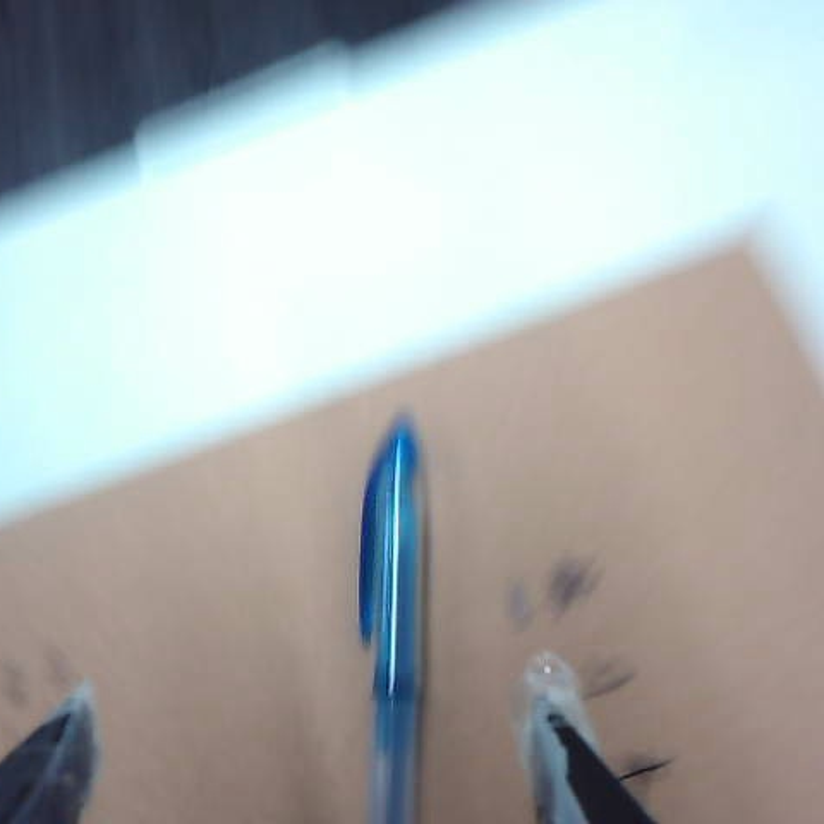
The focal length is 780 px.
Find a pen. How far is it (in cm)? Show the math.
Location: (390, 541)
Edge pixels: (359, 621), (421, 621)
Size in the image = 421 − 359 = 62 px
Actual size ≈ 1.6 cm
Depth = focal length × actual size / size in the image = 780 × 1.6 / 62 = 20.1 cm
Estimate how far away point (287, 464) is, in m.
0.224
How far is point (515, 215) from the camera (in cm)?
23.7
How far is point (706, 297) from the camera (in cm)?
21.7
